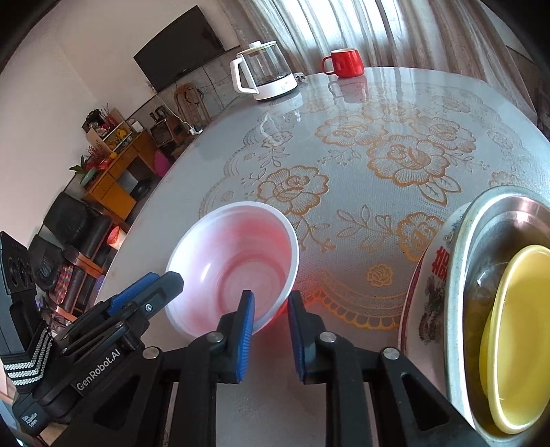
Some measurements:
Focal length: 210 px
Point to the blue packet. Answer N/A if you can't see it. N/A
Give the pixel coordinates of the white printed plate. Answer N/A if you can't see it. (431, 292)
